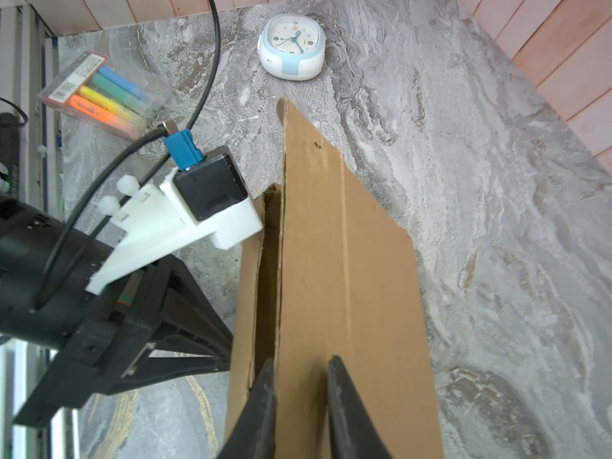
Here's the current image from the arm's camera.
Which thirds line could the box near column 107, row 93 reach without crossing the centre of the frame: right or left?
left
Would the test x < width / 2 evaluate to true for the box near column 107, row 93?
yes
